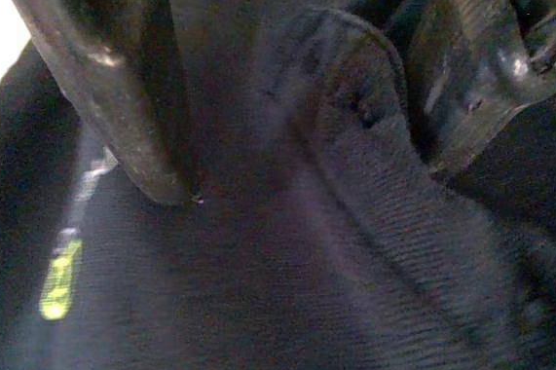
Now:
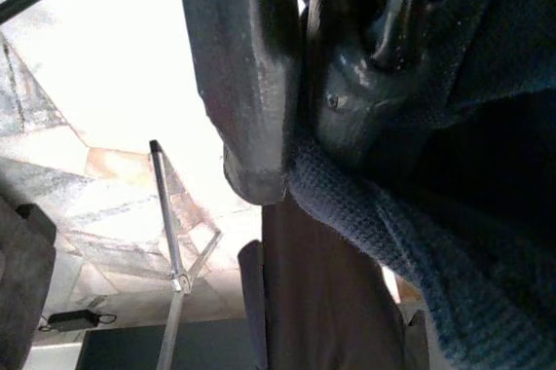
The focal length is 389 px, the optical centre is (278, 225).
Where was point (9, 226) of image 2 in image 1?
out of view
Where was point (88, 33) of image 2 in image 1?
out of view
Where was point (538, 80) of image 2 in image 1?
moved
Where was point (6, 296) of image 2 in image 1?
out of view
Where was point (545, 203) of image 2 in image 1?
moved
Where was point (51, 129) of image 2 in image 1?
out of view
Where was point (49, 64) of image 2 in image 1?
out of view
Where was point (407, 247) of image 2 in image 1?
on the gripper
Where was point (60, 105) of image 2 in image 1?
out of view
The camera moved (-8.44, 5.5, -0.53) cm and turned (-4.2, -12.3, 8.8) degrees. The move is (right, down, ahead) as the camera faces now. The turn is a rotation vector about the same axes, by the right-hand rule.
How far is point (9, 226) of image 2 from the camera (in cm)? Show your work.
Same point in image 1: out of view, so can't triangulate
Estimated depth ≈ 103.1 cm
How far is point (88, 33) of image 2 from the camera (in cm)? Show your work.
Same point in image 1: out of view, so can't triangulate
Estimated depth ≈ 79.7 cm
